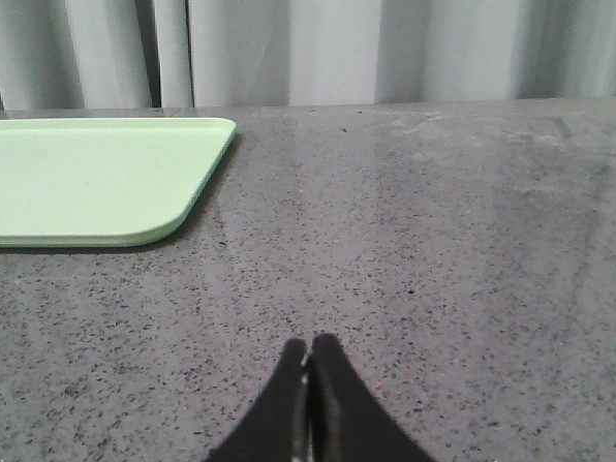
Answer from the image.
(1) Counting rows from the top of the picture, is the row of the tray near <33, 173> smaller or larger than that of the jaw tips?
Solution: smaller
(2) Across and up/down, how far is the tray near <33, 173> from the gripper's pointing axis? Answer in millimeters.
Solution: left 239 / down 32
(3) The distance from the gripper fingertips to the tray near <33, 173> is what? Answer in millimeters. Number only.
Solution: 406
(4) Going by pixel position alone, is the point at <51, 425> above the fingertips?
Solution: no
